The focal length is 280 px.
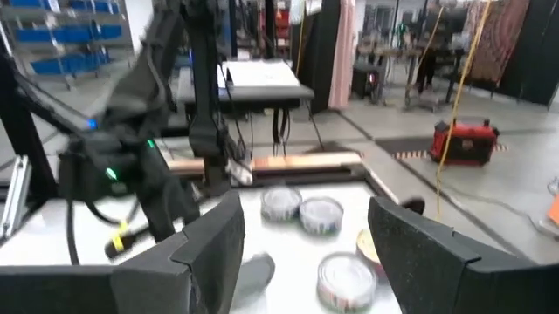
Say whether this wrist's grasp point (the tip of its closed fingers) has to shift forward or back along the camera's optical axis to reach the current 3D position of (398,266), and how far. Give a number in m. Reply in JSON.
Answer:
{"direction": "back", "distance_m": 0.026}

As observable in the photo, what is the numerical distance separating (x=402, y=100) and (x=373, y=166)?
2699mm

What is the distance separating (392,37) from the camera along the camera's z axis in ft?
15.50

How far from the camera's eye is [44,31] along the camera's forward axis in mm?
4136

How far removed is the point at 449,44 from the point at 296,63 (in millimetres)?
2189

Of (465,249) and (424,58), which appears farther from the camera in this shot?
(424,58)

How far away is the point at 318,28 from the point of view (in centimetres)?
332.2

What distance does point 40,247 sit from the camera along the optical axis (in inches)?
19.01

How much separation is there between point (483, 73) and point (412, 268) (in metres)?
6.36

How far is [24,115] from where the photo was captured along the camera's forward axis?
1.701 ft

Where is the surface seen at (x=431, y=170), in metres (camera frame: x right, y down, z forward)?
(1.386, 0.118, 2.622)

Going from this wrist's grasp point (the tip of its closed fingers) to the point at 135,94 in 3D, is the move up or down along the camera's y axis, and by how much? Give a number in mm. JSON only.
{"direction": "up", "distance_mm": 103}

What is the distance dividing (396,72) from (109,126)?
561.3 centimetres

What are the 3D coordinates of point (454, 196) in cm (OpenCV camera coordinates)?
(136.9, 31.0, 224.0)

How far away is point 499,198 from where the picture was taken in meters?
2.23

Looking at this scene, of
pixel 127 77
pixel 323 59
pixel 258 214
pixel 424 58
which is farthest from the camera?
pixel 424 58

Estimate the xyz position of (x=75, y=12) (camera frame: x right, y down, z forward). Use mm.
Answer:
(-3319, -2321, 4443)

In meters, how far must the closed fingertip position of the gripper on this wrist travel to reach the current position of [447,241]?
0.05

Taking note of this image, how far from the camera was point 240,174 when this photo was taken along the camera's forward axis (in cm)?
68.5

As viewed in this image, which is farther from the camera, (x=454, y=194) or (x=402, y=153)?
(x=402, y=153)

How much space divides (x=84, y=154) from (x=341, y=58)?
369.4 centimetres

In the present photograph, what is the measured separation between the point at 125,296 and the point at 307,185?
65.9 centimetres

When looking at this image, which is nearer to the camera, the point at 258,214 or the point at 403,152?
the point at 258,214

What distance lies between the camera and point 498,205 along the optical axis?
214.4 centimetres

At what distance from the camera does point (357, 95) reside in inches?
198.63

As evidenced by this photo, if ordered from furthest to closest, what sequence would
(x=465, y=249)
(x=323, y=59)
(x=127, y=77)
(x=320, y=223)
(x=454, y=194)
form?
(x=323, y=59), (x=454, y=194), (x=320, y=223), (x=127, y=77), (x=465, y=249)

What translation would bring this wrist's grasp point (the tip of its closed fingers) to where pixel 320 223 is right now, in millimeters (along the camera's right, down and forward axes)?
(58, 102, 409)
